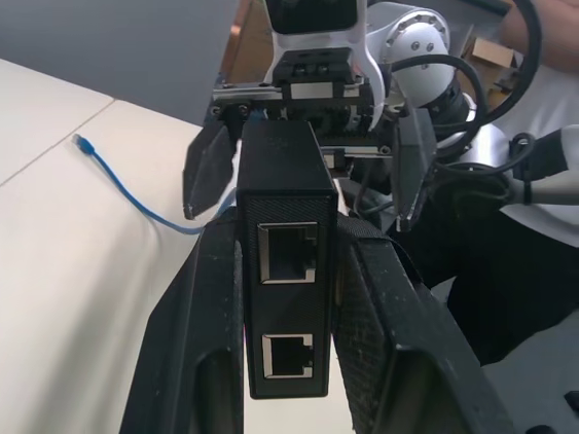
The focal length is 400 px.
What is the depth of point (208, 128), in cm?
18.5
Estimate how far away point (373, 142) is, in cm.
18.5
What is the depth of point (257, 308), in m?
0.086
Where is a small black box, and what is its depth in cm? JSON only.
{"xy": [285, 192], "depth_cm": 8.0}
